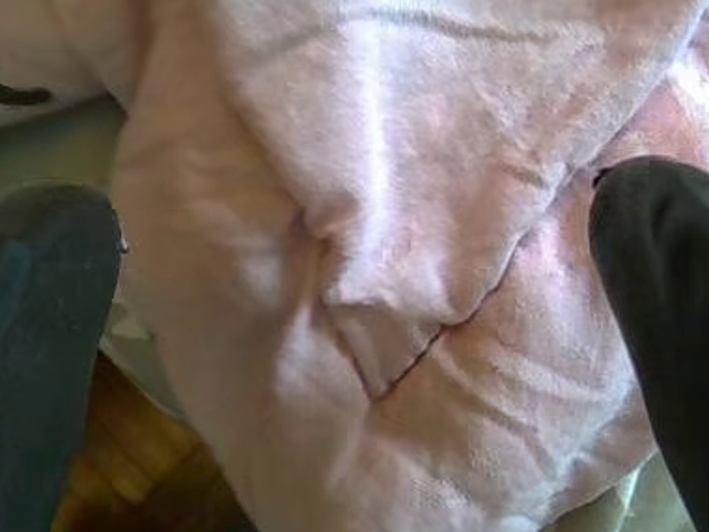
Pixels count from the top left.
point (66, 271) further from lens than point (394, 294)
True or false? False.
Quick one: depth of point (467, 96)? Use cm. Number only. 12.1
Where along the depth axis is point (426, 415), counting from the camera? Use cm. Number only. 12.9
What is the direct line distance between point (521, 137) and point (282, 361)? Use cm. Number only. 5.5
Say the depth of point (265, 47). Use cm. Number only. 11.5
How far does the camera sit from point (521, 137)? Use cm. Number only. 12.3
